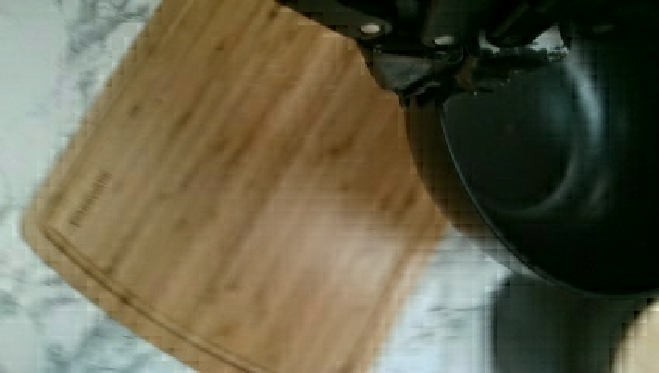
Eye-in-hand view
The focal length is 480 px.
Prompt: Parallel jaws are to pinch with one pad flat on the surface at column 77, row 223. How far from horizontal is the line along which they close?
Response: 89°

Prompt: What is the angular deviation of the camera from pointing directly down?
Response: 5°

